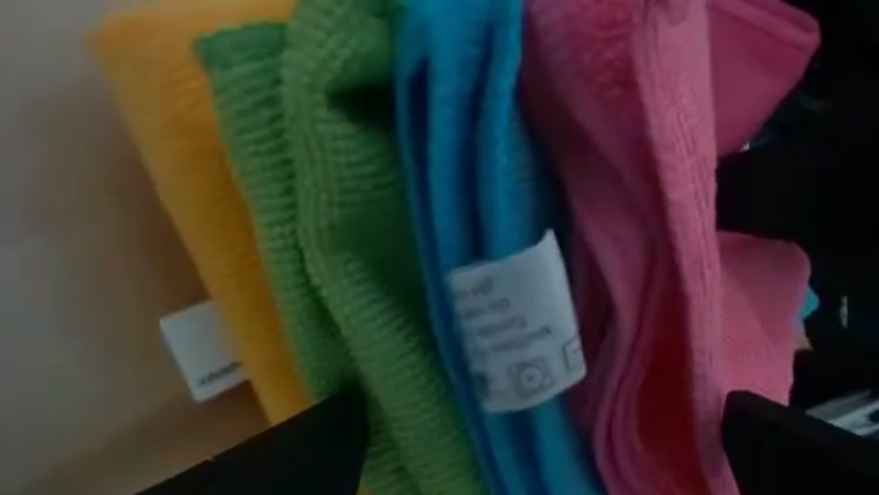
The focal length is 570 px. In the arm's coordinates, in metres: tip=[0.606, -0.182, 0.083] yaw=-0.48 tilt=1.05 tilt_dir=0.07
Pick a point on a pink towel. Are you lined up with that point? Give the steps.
Pink towel: at (690, 318)
Where the gripper would land if lowered vertically: (553, 421)
Error right in the image ≈ 0.006 m
Error up in the image ≈ 0.019 m
Image right, in the arm's axes = (cos(yaw), sin(yaw)) = (cos(-0.48), sin(-0.48)) = (0.887, -0.462)
Image up, in the arm's axes = (-sin(yaw), cos(yaw)) = (0.462, 0.887)
Move = error right × image right + error up × image up = 0.006 × (0.887, -0.462) + 0.019 × (0.462, 0.887) = (0.014, 0.014) m
Goal = tip + move = (0.606, -0.182) + (0.014, 0.014) = (0.620, -0.168) m
Distance to move = √(0.014² + 0.014²) = 0.01980 m
Lined up (within 0.02 m)? 0.01980 < 0.02, so yes
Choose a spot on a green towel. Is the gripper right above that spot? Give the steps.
Green towel: at (330, 160)
Where the gripper would land if lowered vertically: (553, 421)
Error right in the image ≈ -0.044 m
Error up in the image ≈ 0.040 m
Image right, in the arm's axes = (cos(yaw), sin(yaw)) = (cos(-0.48), sin(-0.48)) = (0.887, -0.462)
Image up, in the arm's axes = (-sin(yaw), cos(yaw)) = (0.462, 0.887)
Move = error right × image right + error up × image up = -0.044 × (0.887, -0.462) + 0.040 × (0.462, 0.887) = (-0.021, 0.056) m
Goal = tip + move = (0.606, -0.182) + (-0.021, 0.056) = (0.585, -0.126) m
Distance to move = √((-0.021)² + 0.056²) = 0.060 m
Lined up (within 0.02 m)? 0.060 ≥ 0.02, so no
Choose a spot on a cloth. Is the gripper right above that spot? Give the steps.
Cloth: at (483, 192)
Where the gripper would land if lowered vertically: (553, 421)
Error right in the image ≈ -0.030 m
Error up in the image ≈ 0.036 m
Image right, in the arm's axes = (cos(yaw), sin(yaw)) = (cos(-0.48), sin(-0.48)) = (0.887, -0.462)
Image up, in the arm's axes = (-sin(yaw), cos(yaw)) = (0.462, 0.887)
Move = error right × image right + error up × image up = -0.030 × (0.887, -0.462) + 0.036 × (0.462, 0.887) = (-0.010, 0.046) m
Goal = tip + move = (0.606, -0.182) + (-0.010, 0.046) = (0.596, -0.136) m
Distance to move = √((-0.010)² + 0.046²) = 0.047 m
Lined up (within 0.02 m)? 0.047 ≥ 0.02, so no
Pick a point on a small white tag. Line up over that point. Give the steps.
Small white tag: at (514, 306)
Where the gripper would land if lowered vertically: (553, 421)
Error right in the image ≈ -0.024 m
Error up in the image ≈ 0.019 m
Image right, in the arm's axes = (cos(yaw), sin(yaw)) = (cos(-0.48), sin(-0.48)) = (0.887, -0.462)
Image up, in the arm's axes = (-sin(yaw), cos(yaw)) = (0.462, 0.887)
Move = error right × image right + error up × image up = -0.024 × (0.887, -0.462) + 0.019 × (0.462, 0.887) = (-0.013, 0.028) m
Goal = tip + move = (0.606, -0.182) + (-0.013, 0.028) = (0.593, -0.154) m
Distance to move = √((-0.013)² + 0.028²) = 0.031 m
Already lined up (within 0.02 m)? 0.031 ≥ 0.02, so no
